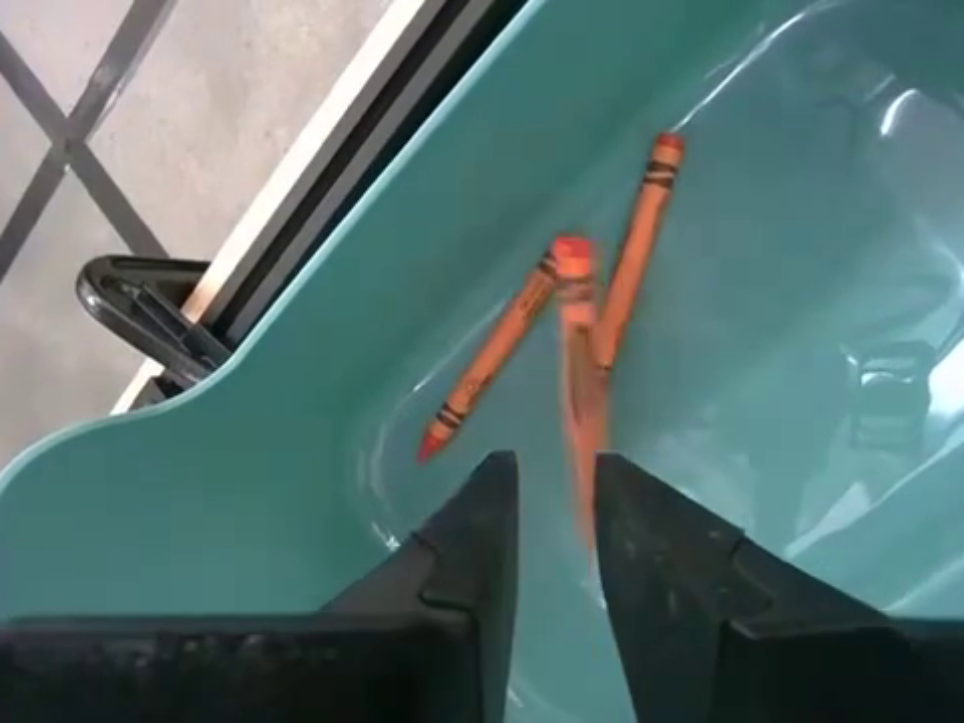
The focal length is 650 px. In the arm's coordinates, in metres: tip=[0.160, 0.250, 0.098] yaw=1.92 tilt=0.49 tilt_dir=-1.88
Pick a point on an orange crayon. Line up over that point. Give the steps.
Orange crayon: at (525, 308)
Going straight down, the gripper lands at: (658, 413)
Error right in the picture ≈ -0.040 m
Error up in the picture ≈ 0.033 m
Picture right, in the arm's axes = (cos(yaw), sin(yaw)) = (cos(1.92), sin(1.92)) = (-0.342, 0.940)
Picture up, in the arm's axes = (-sin(yaw), cos(yaw)) = (-0.940, -0.342)
Move = error right × picture right + error up × picture up = -0.040 × (-0.342, 0.940) + 0.033 × (-0.940, -0.342) = (-0.017, -0.049) m
Target = tip + move = (0.160, 0.250) + (-0.017, -0.049) = (0.143, 0.201) m
Distance to move = √((-0.017)² + (-0.049)²) = 0.052 m
Lined up already (within 0.02 m)? 0.052 ≥ 0.02, so no
